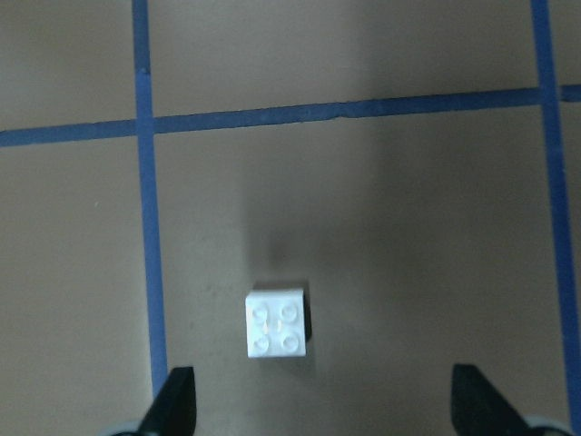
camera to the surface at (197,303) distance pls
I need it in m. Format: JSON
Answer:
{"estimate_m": 0.238}
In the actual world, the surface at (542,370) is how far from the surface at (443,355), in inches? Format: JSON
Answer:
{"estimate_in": 2.1}
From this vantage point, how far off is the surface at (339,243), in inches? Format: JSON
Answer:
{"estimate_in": 9.2}
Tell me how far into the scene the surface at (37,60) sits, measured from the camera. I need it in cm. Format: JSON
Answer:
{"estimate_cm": 25.3}
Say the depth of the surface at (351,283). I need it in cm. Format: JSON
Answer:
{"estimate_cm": 23.4}
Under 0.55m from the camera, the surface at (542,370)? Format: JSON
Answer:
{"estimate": true}
